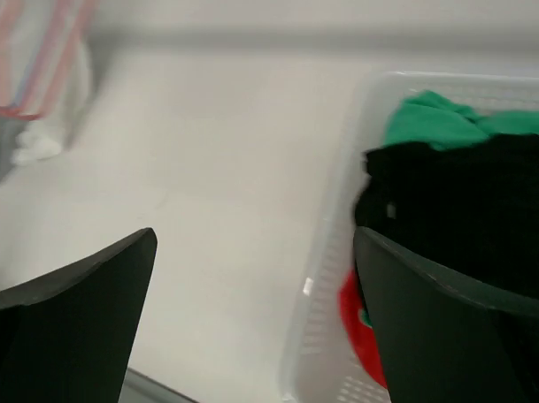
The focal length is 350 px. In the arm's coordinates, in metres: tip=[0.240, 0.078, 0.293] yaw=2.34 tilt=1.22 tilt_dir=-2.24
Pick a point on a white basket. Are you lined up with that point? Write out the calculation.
White basket: pixel (321, 369)
Where the gripper would land if lowered straight down: (337, 281)
Error right in the image ≈ -0.025 m
Error up in the image ≈ -0.096 m
Image right, in the arm's axes = (cos(yaw), sin(yaw)) = (cos(2.34), sin(2.34)) = (-0.696, 0.718)
Image up, in the arm's axes = (-sin(yaw), cos(yaw)) = (-0.718, -0.696)
Move = error right × image right + error up × image up = -0.025 × (-0.696, 0.718) + (-0.096) × (-0.718, -0.696) = (0.086, 0.049) m
New position = tip + move = (0.240, 0.078) + (0.086, 0.049) = (0.326, 0.127) m
Length of the move = √(0.086² + 0.049²) = 0.099 m
Lined up (within 0.02 m)? 0.099 ≥ 0.02, so no
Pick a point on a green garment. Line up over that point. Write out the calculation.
Green garment: pixel (427, 117)
Where the gripper would land if lowered straight down: (337, 281)
Error right in the image ≈ 0.105 m
Error up in the image ≈ 0.137 m
Image right, in the arm's axes = (cos(yaw), sin(yaw)) = (cos(2.34), sin(2.34)) = (-0.696, 0.718)
Image up, in the arm's axes = (-sin(yaw), cos(yaw)) = (-0.718, -0.696)
Move = error right × image right + error up × image up = 0.105 × (-0.696, 0.718) + 0.137 × (-0.718, -0.696) = (-0.171, -0.020) m
New position = tip + move = (0.240, 0.078) + (-0.171, -0.020) = (0.069, 0.058) m
Length of the move = √((-0.171)² + (-0.020)²) = 0.172 m
Lined up before the move (within 0.02 m)? 0.172 ≥ 0.02, so no
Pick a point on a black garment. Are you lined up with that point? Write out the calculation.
Black garment: pixel (461, 206)
Where the gripper would land if lowered straight down: (337, 281)
Error right in the image ≈ 0.115 m
Error up in the image ≈ 0.046 m
Image right, in the arm's axes = (cos(yaw), sin(yaw)) = (cos(2.34), sin(2.34)) = (-0.696, 0.718)
Image up, in the arm's axes = (-sin(yaw), cos(yaw)) = (-0.718, -0.696)
Move = error right × image right + error up × image up = 0.115 × (-0.696, 0.718) + 0.046 × (-0.718, -0.696) = (-0.113, 0.051) m
New position = tip + move = (0.240, 0.078) + (-0.113, 0.051) = (0.127, 0.129) m
Length of the move = √((-0.113)² + 0.051²) = 0.124 m
Lined up (within 0.02 m)? 0.124 ≥ 0.02, so no
